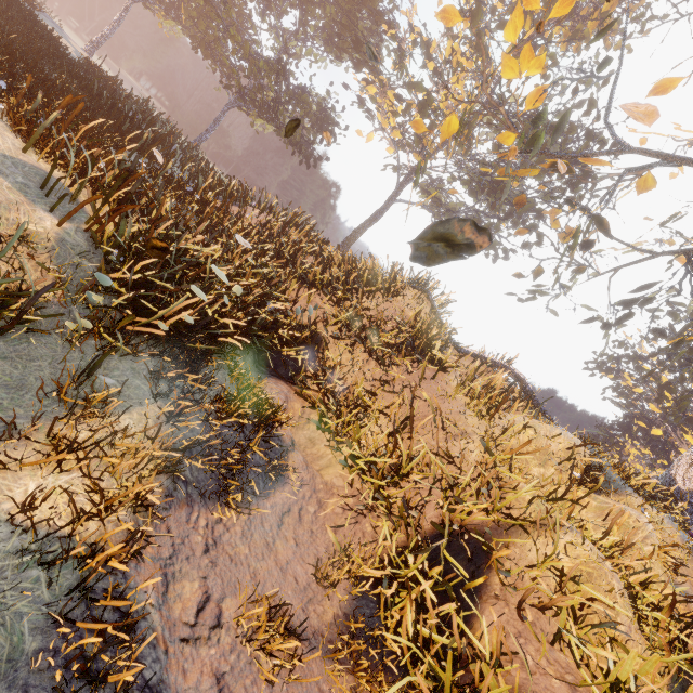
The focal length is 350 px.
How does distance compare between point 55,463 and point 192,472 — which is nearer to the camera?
point 55,463

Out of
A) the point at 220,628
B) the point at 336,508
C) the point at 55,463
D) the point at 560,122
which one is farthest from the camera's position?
the point at 560,122

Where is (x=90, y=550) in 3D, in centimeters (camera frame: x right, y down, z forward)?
(-219, 175, 297)

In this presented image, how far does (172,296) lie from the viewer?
265 inches

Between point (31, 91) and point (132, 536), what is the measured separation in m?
10.7

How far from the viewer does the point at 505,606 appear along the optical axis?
5.68m

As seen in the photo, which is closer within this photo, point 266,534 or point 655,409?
point 266,534

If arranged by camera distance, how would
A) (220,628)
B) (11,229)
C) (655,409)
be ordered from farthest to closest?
(655,409), (11,229), (220,628)

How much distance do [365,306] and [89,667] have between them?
1066cm

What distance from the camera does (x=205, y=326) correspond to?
7.41 metres

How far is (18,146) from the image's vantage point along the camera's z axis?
6289 millimetres

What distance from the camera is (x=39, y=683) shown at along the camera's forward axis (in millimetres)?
2381

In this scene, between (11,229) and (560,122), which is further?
(560,122)

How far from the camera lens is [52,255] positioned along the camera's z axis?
206 inches

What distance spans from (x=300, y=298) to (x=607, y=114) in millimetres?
9087

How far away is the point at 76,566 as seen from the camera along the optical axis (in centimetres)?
296

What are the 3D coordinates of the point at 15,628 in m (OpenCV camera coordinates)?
(-2.38, 2.03, 2.49)

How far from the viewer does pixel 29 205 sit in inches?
208

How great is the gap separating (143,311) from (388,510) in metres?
5.61

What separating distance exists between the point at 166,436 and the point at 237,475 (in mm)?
1391

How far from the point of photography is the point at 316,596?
533 cm

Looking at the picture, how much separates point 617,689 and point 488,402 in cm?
649

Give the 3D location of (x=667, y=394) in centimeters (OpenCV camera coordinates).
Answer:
(3075, 462, 3319)
